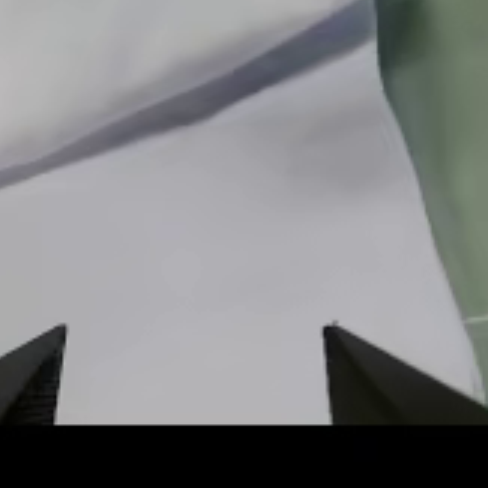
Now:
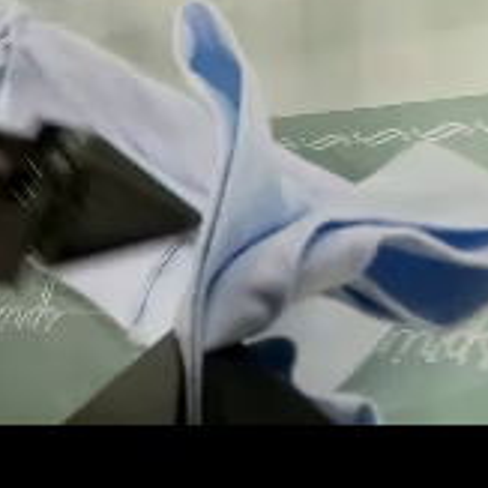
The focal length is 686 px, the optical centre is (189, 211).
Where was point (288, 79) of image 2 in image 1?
[11, 52]
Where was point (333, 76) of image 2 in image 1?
[56, 30]
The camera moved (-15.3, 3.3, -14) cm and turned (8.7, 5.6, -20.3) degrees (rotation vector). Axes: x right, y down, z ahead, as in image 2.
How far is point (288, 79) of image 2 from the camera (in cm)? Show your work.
In image 1: (11, 52)
Lens distortion: small
Corrected for the turn = (11, 52) rotated by (-8.7, -5.6, 20.3) degrees = (-6, 91)
Parallax in x = -6 - 288 = -294 px
Pixels from centre = -6 - 189 = -195 px
Depth = (focal length × move right - pixels from centre × move ahead) / parallax = (686 × (-15.3) - (-195) × (-14)) / (-294) = (-10495.8 - 2730) / (-294) = -13225.8 / (-294) = 45.0 cm
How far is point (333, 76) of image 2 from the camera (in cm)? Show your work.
In image 1: (56, 30)
Lens distortion: small
Corrected for the turn = (56, 30) rotated by (-8.7, -5.6, 20.3) degrees = (45, 88)
Parallax in x = 45 - 333 = -288 px
Pixels from centre = 45 - 189 = -144 px
Depth = (focal length × move right - pixels from centre × move ahead) / parallax = (686 × (-15.3) - (-144) × (-14)) / (-288) = (-10495.8 - 2016) / (-288) = -12511.8 / (-288) = 43.4 cm
